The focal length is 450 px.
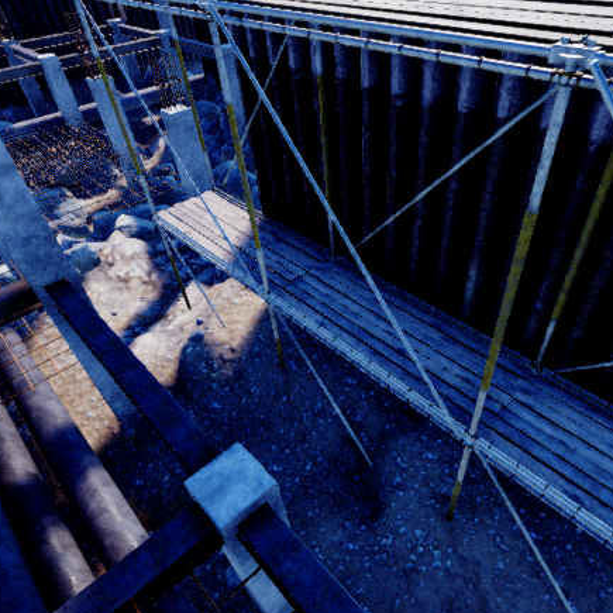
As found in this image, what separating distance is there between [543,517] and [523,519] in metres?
0.29

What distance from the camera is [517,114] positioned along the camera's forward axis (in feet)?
15.5

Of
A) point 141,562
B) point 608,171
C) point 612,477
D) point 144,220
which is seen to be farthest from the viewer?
point 144,220

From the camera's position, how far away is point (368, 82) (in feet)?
19.7

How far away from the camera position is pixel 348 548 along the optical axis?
6.77m

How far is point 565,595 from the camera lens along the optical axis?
5578 mm

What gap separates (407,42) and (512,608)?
7279 mm

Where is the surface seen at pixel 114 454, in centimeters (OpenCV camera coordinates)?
(-376, 297, 905)

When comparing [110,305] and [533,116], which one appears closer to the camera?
[533,116]

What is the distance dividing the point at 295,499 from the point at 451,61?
6.81 m

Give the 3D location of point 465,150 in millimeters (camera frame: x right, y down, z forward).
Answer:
(1905, -1830, 5360)

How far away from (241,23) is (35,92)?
2301 centimetres

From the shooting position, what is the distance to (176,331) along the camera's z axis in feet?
35.9

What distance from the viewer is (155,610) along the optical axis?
227 inches

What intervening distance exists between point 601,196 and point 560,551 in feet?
16.2

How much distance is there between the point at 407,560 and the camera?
634cm

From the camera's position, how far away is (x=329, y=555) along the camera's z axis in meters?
6.71

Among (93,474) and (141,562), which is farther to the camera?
(93,474)

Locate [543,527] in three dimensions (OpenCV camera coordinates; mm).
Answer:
(3538, 3311, 6250)

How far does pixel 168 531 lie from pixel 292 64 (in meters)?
6.38

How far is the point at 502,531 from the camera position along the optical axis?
6314 millimetres

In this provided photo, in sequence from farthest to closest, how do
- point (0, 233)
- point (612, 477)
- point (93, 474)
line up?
point (93, 474), point (0, 233), point (612, 477)
